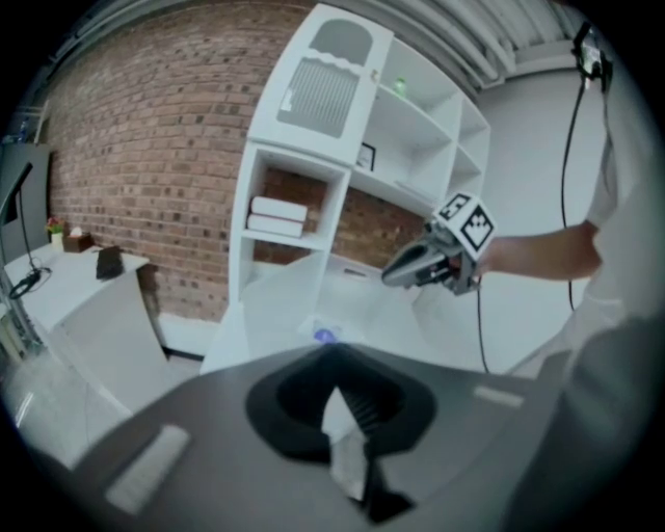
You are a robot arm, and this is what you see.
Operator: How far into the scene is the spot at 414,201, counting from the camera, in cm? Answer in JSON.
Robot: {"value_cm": 55.1}
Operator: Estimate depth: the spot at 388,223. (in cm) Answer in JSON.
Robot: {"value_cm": 85.0}
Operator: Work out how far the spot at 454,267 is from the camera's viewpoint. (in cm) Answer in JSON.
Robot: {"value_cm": 21.7}
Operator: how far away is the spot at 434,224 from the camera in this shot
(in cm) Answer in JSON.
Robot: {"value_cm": 22.5}
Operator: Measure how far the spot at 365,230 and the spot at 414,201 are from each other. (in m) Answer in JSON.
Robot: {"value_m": 0.319}
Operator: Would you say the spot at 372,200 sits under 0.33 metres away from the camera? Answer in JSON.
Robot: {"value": false}
